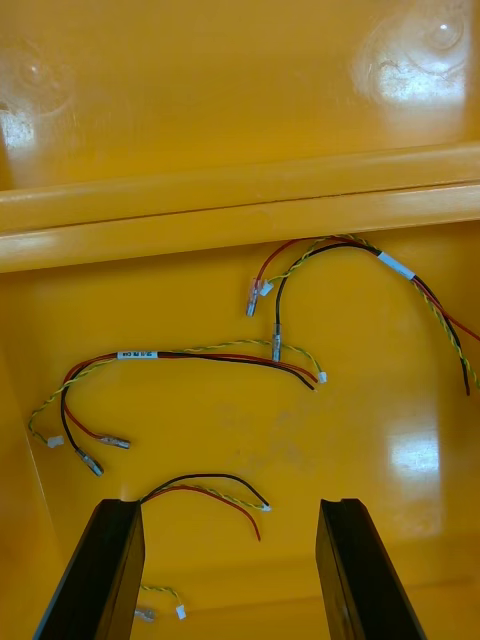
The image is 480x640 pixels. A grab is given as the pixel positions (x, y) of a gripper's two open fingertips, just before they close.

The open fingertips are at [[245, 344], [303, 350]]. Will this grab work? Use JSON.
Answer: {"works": true}

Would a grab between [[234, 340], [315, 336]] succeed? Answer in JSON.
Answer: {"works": true}

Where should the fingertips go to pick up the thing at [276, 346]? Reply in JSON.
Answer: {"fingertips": [[242, 343], [307, 321]]}

